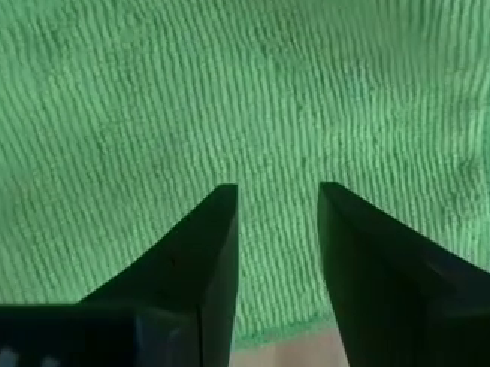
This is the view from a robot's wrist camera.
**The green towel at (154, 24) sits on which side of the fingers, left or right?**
left

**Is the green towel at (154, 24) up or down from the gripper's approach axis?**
up

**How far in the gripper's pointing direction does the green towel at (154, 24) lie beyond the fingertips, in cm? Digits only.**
2.1

